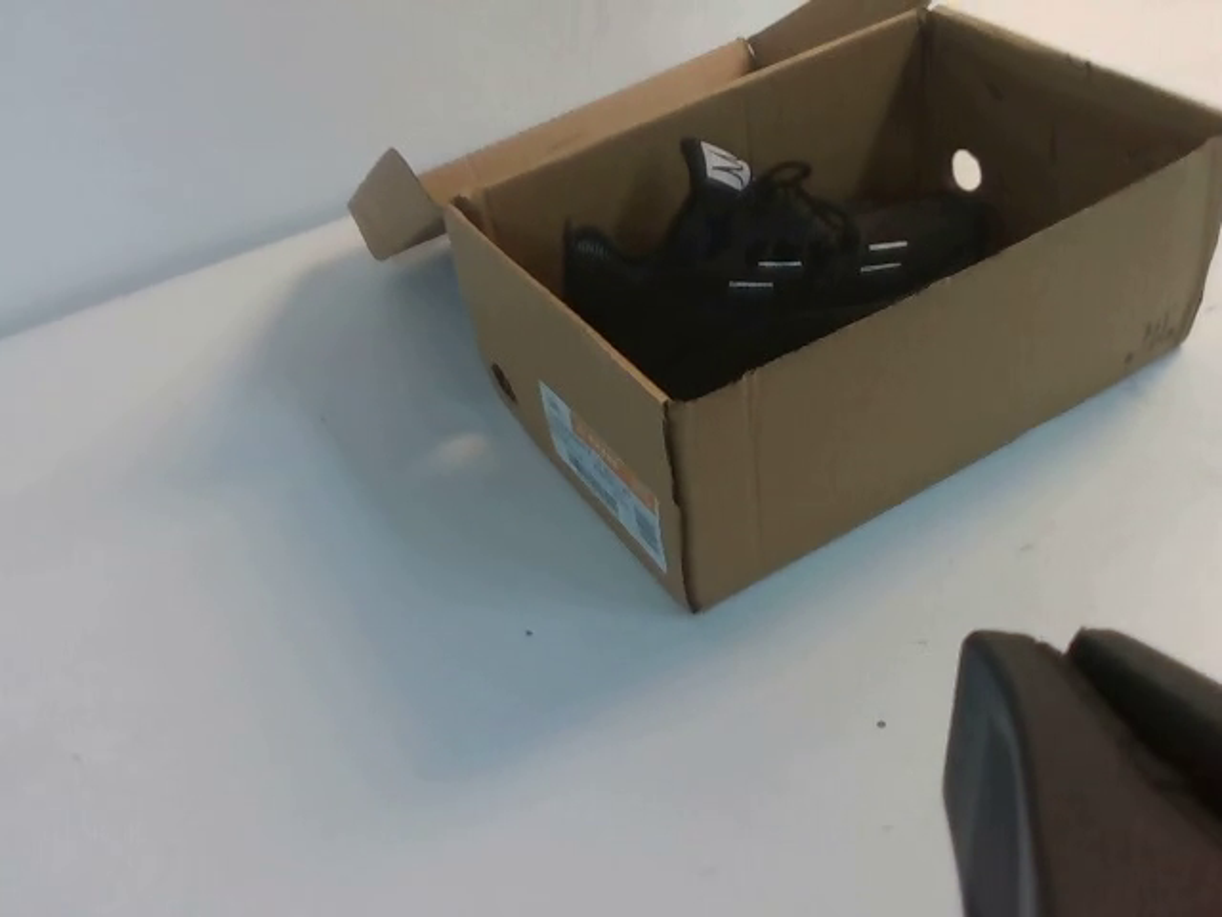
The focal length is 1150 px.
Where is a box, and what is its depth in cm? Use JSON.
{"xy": [732, 482], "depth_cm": 48.4}
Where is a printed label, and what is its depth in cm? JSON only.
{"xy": [631, 501], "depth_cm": 52.3}
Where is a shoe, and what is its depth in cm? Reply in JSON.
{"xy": [760, 268], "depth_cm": 60.1}
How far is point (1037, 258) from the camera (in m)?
0.50
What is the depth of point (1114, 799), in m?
0.08
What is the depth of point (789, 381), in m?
0.46
